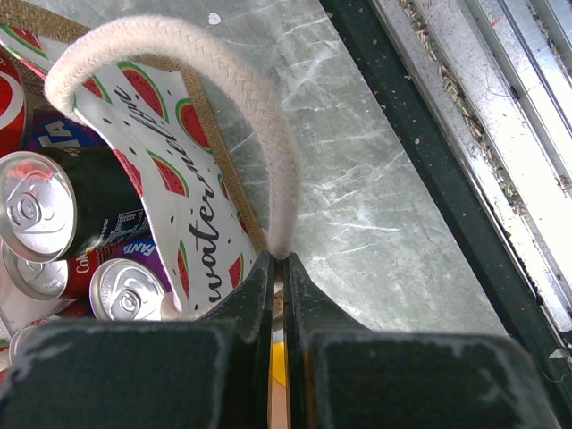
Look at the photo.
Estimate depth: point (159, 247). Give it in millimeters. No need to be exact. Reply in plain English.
Roughly 149 millimeters from the viewpoint.

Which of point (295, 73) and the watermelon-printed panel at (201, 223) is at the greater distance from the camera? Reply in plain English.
Point (295, 73), by depth.

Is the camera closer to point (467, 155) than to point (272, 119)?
no

